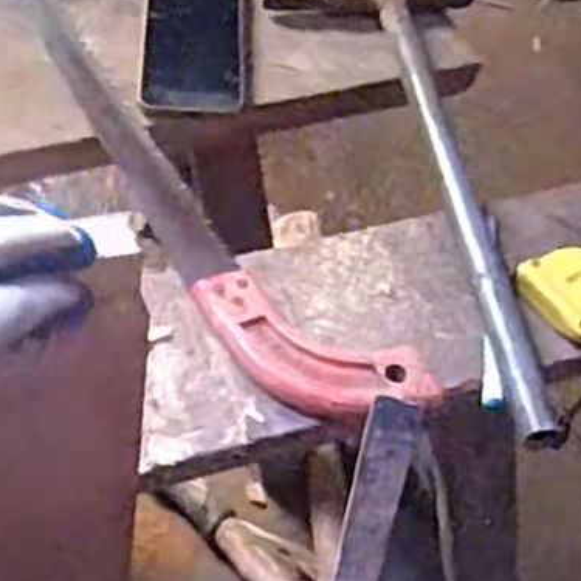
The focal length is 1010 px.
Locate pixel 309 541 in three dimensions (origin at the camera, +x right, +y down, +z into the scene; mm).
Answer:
(17, 246, 998)

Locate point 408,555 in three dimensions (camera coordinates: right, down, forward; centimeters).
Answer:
(11.2, 25.5, 99.2)

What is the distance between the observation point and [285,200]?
4.317 feet

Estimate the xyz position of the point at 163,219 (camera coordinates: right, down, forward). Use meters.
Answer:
(-0.082, -0.046, 0.644)

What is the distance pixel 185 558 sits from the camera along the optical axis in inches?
40.20

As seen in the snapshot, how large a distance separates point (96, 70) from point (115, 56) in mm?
20

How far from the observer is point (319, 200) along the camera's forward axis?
1.338 meters

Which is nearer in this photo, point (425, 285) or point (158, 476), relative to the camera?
point (158, 476)

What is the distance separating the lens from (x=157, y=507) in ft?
3.371

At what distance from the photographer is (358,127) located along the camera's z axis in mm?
1469

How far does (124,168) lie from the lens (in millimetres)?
664

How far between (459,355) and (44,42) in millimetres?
385

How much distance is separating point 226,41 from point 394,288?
0.792 ft

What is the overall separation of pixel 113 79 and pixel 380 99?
20.0cm

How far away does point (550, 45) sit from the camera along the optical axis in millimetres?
1574

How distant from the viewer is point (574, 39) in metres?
1.594

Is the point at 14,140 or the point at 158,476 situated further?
the point at 14,140

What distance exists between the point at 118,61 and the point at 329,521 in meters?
0.506

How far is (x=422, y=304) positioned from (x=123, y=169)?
0.214 m

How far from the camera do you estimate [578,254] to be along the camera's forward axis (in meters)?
0.644
